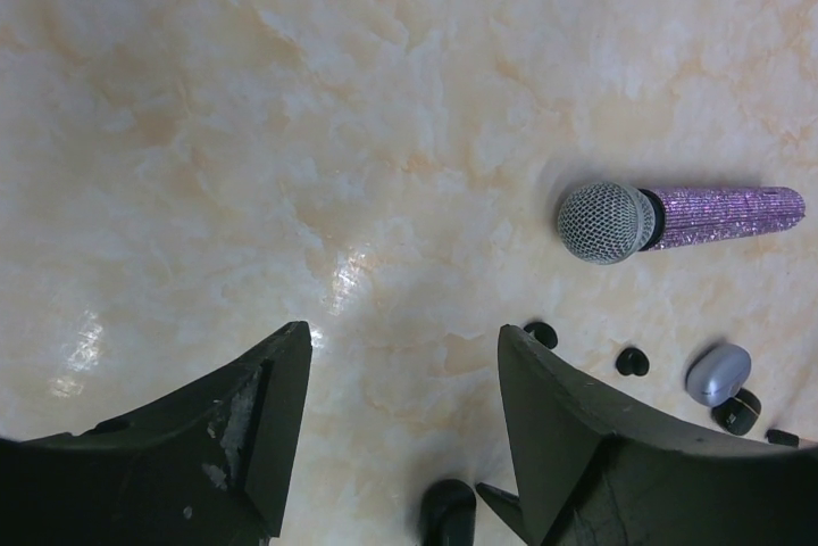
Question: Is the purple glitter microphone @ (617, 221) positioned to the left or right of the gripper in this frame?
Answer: right

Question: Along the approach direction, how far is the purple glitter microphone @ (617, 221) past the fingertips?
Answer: 4.7 inches

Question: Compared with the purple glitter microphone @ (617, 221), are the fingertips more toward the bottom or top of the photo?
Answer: bottom

